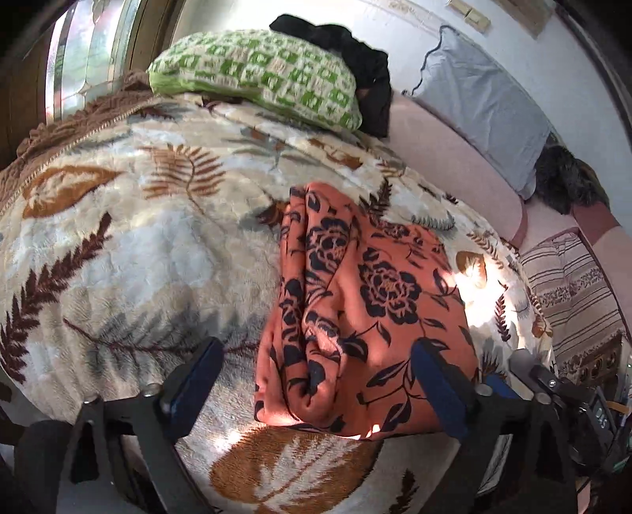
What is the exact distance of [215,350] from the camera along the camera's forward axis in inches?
3.76

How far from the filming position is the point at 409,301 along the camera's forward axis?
225mm

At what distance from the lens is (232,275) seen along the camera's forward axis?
206 millimetres

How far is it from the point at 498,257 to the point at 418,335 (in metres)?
0.63

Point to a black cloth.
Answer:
[355,59]

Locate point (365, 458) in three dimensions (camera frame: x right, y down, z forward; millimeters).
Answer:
(44, 162, 162)

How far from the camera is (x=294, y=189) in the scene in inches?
10.04

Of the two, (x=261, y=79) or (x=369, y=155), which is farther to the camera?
(x=369, y=155)

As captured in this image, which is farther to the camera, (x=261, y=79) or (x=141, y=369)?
(x=261, y=79)

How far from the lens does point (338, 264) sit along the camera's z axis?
0.681 feet

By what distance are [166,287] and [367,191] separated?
37.5cm

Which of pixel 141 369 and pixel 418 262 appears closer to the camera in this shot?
pixel 141 369

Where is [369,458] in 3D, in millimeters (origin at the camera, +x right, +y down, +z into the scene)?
(48, 164, 163)

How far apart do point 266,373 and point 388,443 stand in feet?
0.44

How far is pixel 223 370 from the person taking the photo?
0.524 ft

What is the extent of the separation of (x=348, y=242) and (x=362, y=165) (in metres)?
0.32

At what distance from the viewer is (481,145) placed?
60.1 cm

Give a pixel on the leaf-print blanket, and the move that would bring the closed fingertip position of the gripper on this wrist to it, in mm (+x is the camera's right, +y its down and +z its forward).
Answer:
(130,245), offset (-167, -58, 42)

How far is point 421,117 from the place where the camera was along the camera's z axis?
1.816 feet
